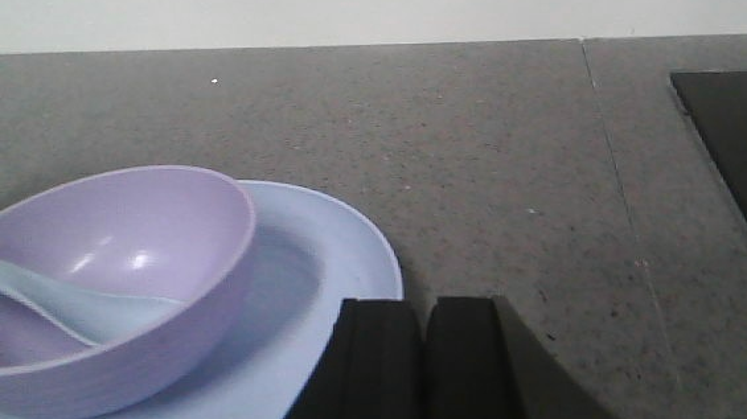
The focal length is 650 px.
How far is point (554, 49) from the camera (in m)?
0.596
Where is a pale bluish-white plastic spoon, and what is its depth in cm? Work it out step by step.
Pixel: (95, 317)
Edges: (78, 340), (89, 290)
Size in the image = sqrt((89 - 78)**2 + (340 - 290)**2) = 51 px
True size ~ 2.4 cm
Distance from the camera = focal length * true size / size in the image = 650 * 2.4 / 51 = 30.6 cm
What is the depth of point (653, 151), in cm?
42.9
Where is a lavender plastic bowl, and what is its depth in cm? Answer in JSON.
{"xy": [165, 231], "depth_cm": 32.9}
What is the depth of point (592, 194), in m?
0.388
